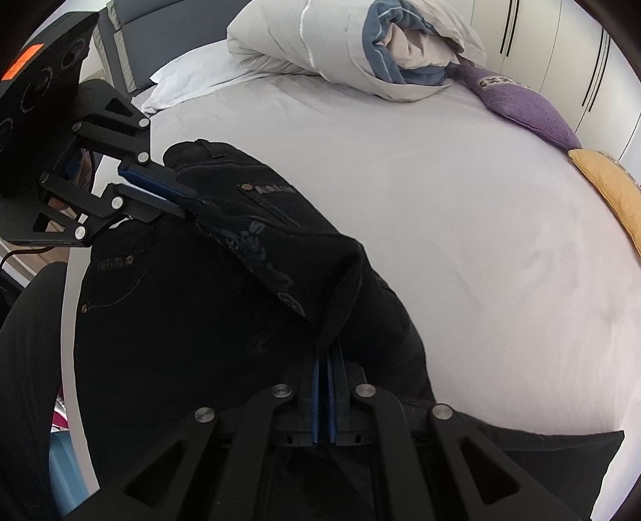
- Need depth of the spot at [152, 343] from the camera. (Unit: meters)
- Approx. 0.170 m
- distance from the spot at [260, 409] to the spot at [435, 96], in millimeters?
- Approx. 713 mm
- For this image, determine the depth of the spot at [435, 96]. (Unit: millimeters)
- Approx. 495 mm
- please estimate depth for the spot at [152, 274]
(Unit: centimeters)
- Approx. 20.5 cm
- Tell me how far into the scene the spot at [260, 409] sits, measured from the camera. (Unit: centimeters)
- Approx. 6.4 cm
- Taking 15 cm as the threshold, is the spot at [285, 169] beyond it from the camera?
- Yes
